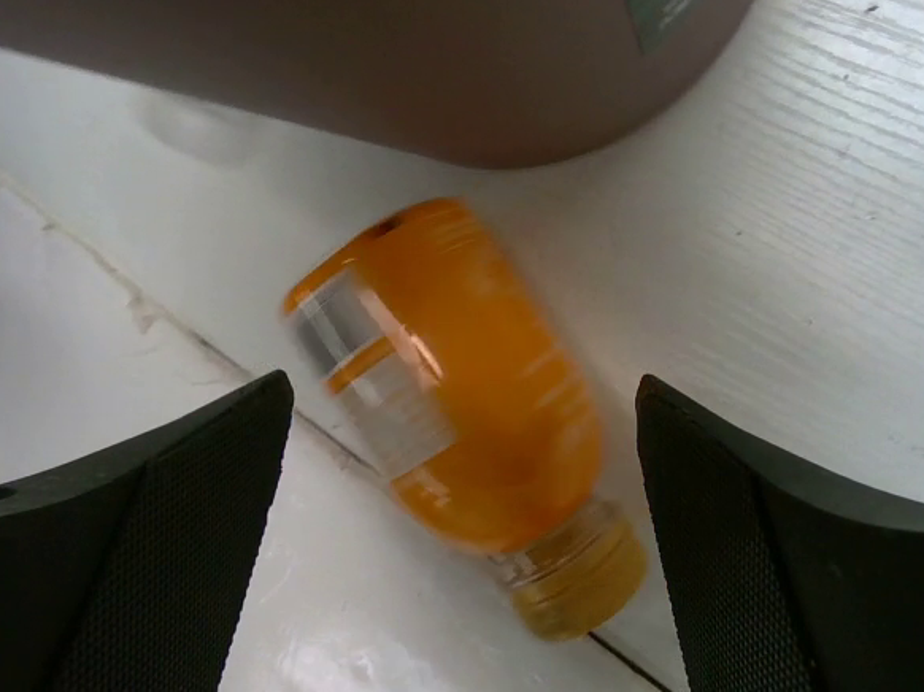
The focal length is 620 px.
Would the gripper still be short of the orange bottle after advancing 0.02 m in the direction it points? True or false? Answer: false
Where is the orange bottle left-right relative to the gripper fingers, and how far, in meters? Answer: 0.010 m to the left
